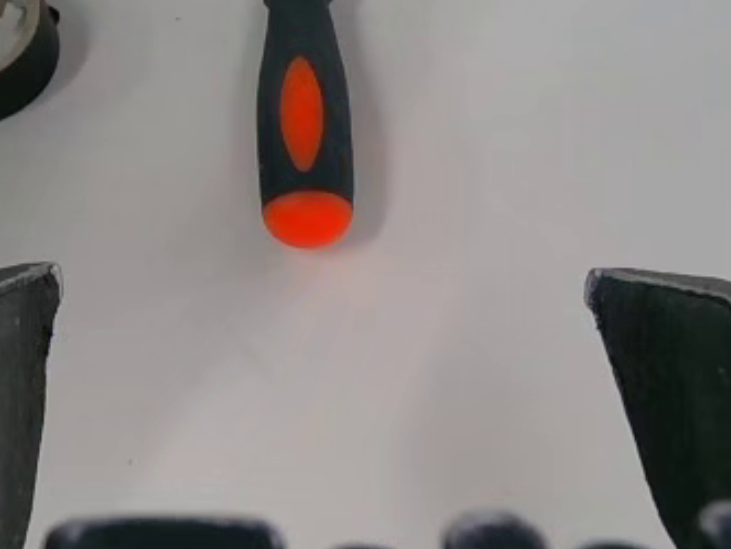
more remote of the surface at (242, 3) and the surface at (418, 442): the surface at (242, 3)
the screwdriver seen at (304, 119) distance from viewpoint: 237 millimetres
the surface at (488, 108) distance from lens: 252 millimetres
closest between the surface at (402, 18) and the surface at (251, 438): the surface at (251, 438)
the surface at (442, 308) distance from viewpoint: 226 millimetres
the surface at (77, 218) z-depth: 235 millimetres
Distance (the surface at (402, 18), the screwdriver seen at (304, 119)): 51 millimetres
